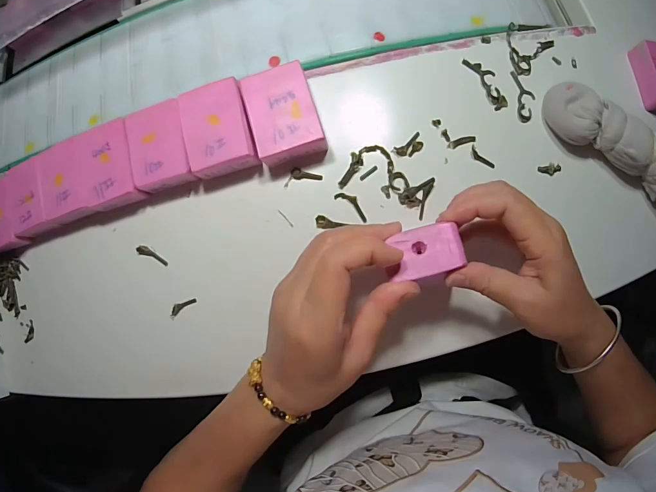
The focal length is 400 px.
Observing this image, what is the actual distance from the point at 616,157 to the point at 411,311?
23.1 centimetres

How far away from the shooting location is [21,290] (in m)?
0.341

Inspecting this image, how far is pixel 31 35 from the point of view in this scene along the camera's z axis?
1.099ft

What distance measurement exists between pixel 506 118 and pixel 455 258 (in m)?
0.156

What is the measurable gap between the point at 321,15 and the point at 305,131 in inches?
4.82

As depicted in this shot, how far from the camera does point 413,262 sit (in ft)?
0.802

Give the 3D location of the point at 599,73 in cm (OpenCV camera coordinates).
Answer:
(28.2, -16.2, 30.4)

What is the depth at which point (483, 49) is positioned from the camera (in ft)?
1.027

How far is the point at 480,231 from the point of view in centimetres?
28.9

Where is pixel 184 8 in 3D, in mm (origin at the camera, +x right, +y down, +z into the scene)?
(-141, -232, 321)

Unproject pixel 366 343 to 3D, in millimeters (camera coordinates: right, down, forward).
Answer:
(24, 61, 242)

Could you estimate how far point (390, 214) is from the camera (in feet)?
1.039

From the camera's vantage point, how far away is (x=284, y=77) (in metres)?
0.290

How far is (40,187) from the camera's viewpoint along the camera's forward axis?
30.3 cm

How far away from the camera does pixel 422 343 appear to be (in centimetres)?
31.1
